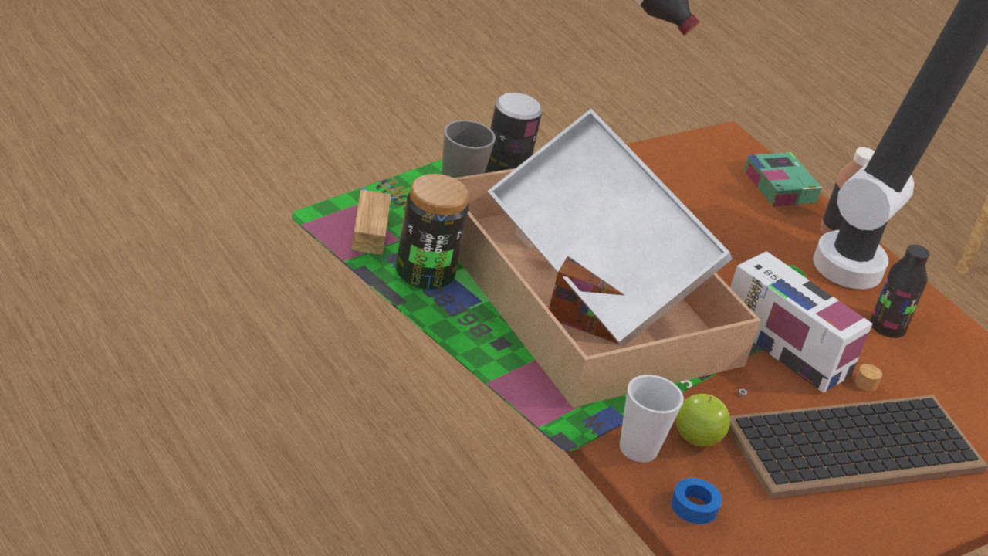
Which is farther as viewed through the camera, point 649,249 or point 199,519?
point 199,519

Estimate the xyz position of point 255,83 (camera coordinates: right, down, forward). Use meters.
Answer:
(-0.559, -0.456, 3.761)

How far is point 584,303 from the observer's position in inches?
78.70

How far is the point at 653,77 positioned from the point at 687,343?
224.8 cm

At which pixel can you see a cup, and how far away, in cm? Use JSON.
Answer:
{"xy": [648, 416], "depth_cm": 181.7}

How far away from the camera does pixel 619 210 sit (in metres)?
2.039

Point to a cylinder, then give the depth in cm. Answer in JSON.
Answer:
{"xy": [868, 378], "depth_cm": 203.9}

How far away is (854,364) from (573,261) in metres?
0.382

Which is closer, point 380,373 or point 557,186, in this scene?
point 557,186

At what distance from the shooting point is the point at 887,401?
201.7 centimetres

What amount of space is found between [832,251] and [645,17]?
2253mm

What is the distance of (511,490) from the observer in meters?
2.825

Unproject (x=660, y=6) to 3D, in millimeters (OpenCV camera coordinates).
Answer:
(231, -377, 2231)

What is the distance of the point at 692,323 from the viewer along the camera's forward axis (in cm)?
209.2

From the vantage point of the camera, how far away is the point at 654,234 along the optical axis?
201.0cm

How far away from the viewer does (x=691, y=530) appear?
5.884 ft

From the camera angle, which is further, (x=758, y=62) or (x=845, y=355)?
(x=758, y=62)

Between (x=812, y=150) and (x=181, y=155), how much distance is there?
1540 mm

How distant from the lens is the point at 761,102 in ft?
13.486
